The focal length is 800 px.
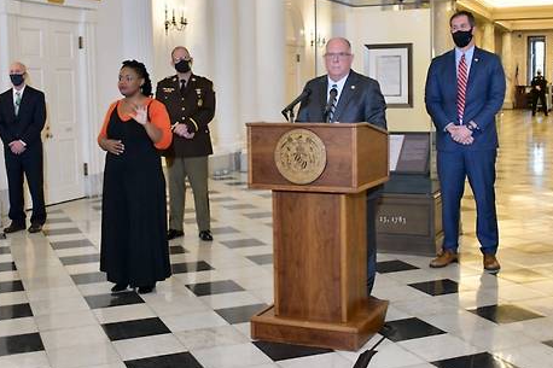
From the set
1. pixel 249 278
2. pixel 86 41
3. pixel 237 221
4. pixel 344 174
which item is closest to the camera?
pixel 344 174

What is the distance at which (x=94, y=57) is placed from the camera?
33.4 ft

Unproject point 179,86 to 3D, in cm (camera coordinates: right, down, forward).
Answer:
(-86, -87, 709)

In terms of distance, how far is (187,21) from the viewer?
11959 millimetres

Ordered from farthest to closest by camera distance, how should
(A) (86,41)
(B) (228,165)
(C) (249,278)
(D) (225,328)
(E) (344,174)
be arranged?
(B) (228,165) → (A) (86,41) → (C) (249,278) → (D) (225,328) → (E) (344,174)

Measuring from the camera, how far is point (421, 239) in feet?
21.0

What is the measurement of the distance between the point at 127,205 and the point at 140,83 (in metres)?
0.80

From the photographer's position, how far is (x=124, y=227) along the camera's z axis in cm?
534

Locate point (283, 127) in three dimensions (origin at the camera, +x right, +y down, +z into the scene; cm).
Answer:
(3, -28, 393)

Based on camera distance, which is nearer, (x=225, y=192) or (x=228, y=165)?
(x=225, y=192)

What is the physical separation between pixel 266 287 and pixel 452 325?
149cm

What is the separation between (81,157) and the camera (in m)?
10.2

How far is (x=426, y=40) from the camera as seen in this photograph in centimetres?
648

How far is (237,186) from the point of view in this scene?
11158 mm

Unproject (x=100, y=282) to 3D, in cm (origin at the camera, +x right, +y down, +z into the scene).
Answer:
(-124, 70, 576)

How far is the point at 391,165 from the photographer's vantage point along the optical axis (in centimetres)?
661

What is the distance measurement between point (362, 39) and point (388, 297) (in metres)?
2.49

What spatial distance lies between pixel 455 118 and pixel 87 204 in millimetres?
5361

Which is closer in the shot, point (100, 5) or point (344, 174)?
point (344, 174)

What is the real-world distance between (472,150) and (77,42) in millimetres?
5992

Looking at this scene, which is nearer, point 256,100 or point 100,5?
point 100,5

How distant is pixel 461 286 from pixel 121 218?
2.33 m

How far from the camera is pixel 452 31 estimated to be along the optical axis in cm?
559
